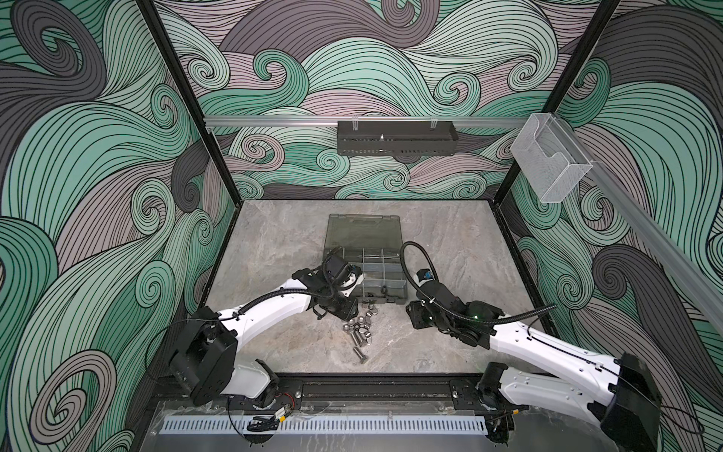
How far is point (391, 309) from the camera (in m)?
0.915
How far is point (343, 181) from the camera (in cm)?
118.7
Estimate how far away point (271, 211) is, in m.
1.200
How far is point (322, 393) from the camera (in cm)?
76.8
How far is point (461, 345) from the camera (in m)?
0.841
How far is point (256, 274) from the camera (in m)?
0.996
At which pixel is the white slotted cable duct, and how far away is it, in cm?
(466, 425), 70.9 cm
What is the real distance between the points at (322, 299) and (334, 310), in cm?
13.4
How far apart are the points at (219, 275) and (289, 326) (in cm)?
34.1
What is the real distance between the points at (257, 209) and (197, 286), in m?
0.388
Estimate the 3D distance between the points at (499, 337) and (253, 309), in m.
0.454
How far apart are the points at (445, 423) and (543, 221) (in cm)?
74.8
